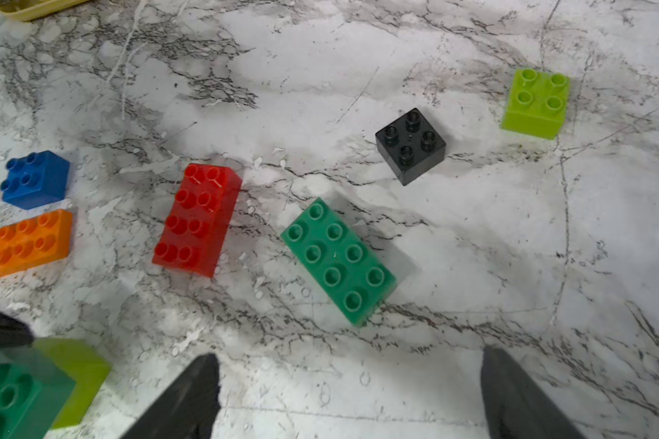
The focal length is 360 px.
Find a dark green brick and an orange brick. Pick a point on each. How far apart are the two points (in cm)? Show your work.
Dark green brick: pixel (330, 250), depth ≈ 20.2 cm
Orange brick: pixel (33, 243), depth ≈ 25.2 cm
Difference in the image plane ≈ 21.0 cm
Depth difference = 25.2 - 20.2 = 5.0 cm
Distance = sqrt(difference in the image plane^2 + depth difference^2) = sqrt(21.0^2 + 5.0^2) = 21.6 cm
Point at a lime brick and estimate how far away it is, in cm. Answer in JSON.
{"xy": [538, 97], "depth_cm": 21.9}
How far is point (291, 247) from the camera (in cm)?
20.6
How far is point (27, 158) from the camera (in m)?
0.267
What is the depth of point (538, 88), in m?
0.221
